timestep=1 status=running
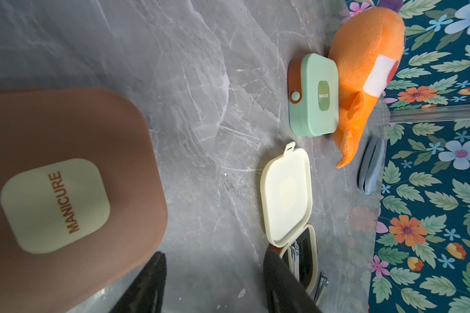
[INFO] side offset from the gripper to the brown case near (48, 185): Left by 8cm
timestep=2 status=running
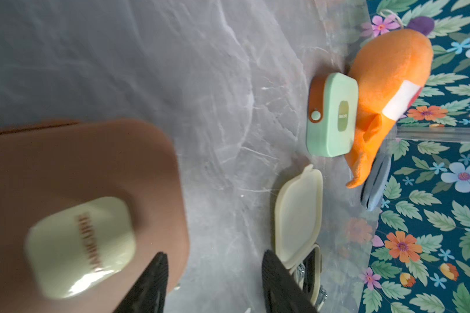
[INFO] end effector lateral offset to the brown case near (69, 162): Left by 7cm
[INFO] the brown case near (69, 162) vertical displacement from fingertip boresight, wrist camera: Up by 4cm
